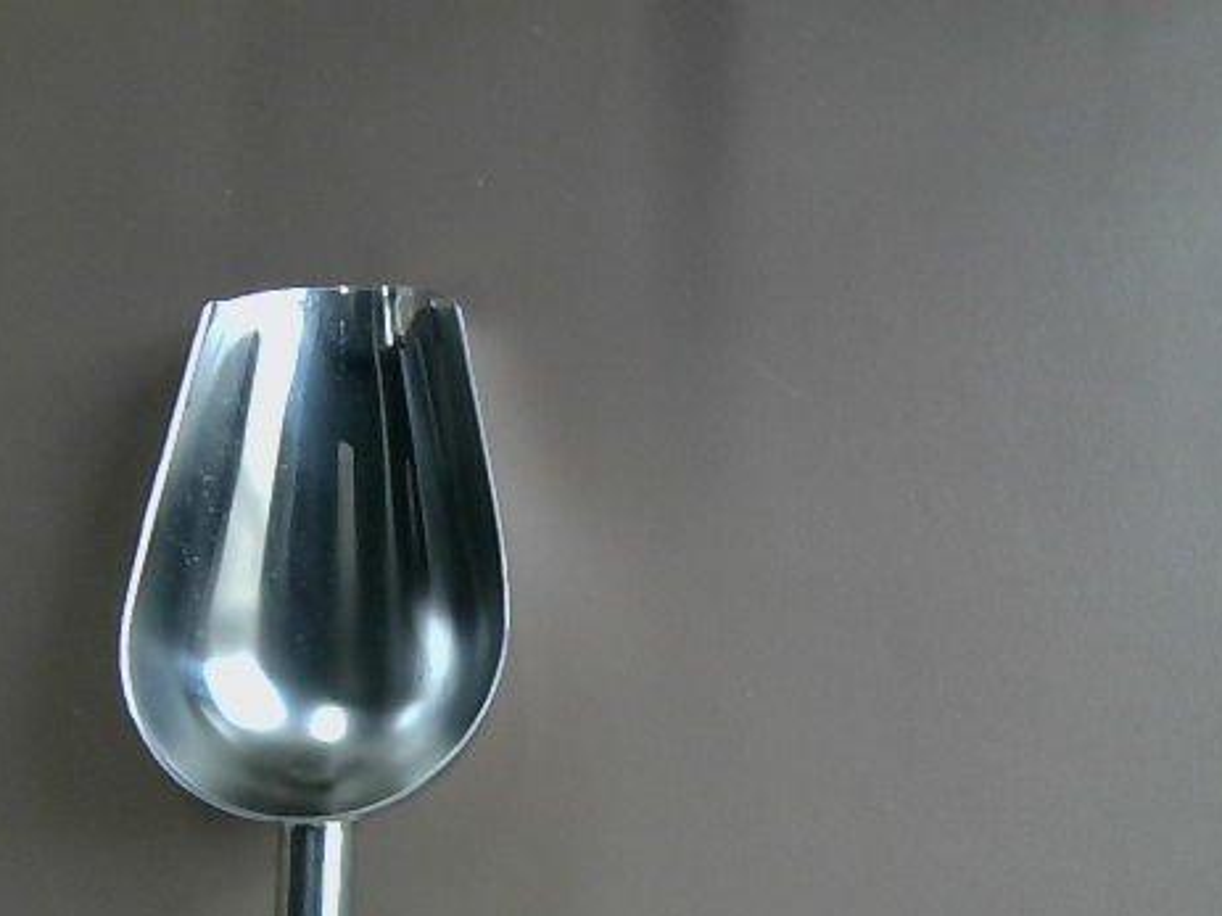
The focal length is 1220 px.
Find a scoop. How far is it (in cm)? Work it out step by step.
Location: (318, 592)
Opposite edges: (129, 703), (431, 778)
Span in the image = sqrt((431 - 129)**2 + (778 - 703)**2) = 311 px
Physical span ~ 7.4 cm
Distance = focal length * physical span / span in the image = 1220 * 7.4 / 311 = 29.0 cm
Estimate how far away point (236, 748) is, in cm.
29.9
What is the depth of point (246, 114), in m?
0.338
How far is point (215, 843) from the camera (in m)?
0.339
